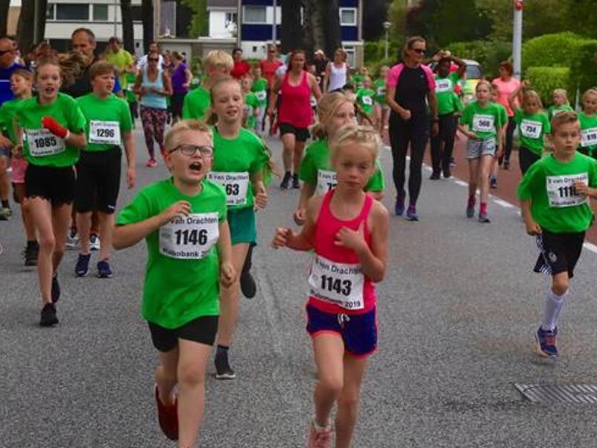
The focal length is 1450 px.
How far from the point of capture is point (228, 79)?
8478 millimetres

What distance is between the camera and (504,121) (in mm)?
17594

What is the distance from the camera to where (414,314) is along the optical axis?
10.4 meters

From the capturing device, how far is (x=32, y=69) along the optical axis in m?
14.9

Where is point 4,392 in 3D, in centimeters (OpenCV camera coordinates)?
(-157, 90, 769)

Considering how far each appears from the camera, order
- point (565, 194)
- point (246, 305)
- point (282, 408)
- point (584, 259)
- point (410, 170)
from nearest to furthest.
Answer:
point (282, 408) → point (565, 194) → point (246, 305) → point (584, 259) → point (410, 170)

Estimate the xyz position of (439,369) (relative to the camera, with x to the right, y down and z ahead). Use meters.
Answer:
(0.82, 0.84, 8.41)

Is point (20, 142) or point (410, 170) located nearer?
point (20, 142)

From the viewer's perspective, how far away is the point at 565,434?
691cm

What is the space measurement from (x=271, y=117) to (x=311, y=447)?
18931 mm

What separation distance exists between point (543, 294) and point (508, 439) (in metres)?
4.72

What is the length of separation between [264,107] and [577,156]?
79.5 ft

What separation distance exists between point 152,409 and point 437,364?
1.99 meters

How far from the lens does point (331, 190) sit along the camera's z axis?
6.36 meters

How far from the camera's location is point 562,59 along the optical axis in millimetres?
43773

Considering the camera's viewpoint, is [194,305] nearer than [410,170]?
Yes

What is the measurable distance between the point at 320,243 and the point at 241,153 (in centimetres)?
234

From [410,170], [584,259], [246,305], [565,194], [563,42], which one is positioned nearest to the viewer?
[565,194]

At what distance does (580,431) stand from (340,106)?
7.60 ft

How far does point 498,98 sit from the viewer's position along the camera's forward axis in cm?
2192

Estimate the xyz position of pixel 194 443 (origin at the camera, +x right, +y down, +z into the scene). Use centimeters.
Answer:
(-43, 90, 594)

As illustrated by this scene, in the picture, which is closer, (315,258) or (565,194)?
(315,258)

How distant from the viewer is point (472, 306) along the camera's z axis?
35.2 ft
